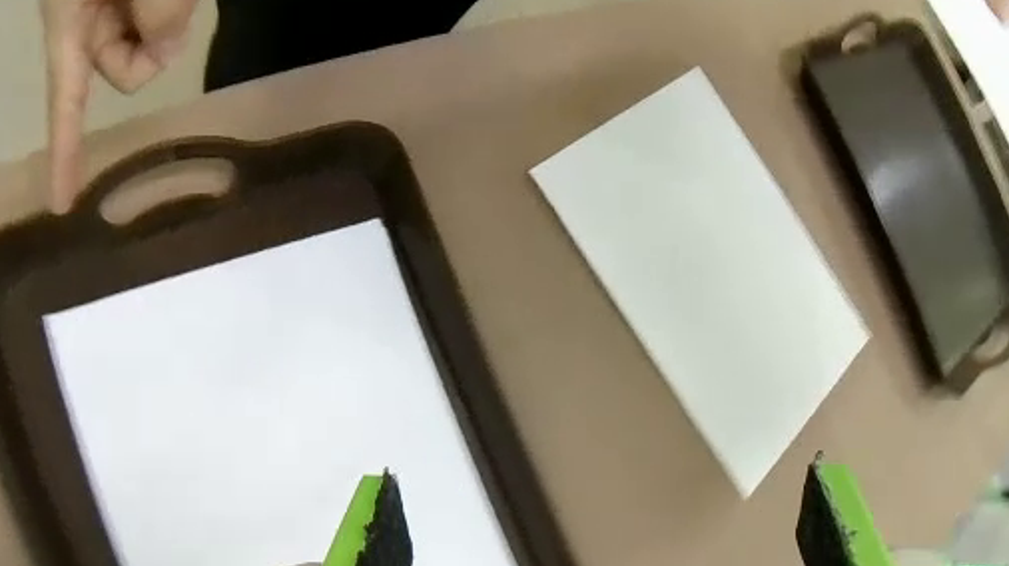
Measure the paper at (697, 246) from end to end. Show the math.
Real span ≈ 29.9 cm
Edge pixels: (614, 118), (809, 417)
Apparent span = sqrt((809 - 614)^2 + (417 - 118)^2) = 357 px
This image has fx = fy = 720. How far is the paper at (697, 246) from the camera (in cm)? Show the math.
Distance = focal length * real span / apparent span = 720 * 29.9 / 357 = 60.3 cm
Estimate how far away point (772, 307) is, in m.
0.596
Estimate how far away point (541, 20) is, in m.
0.541
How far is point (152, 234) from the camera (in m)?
0.357
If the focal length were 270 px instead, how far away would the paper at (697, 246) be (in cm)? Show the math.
Distance = focal length * real span / apparent span = 270 * 29.9 / 357 = 22.6 cm
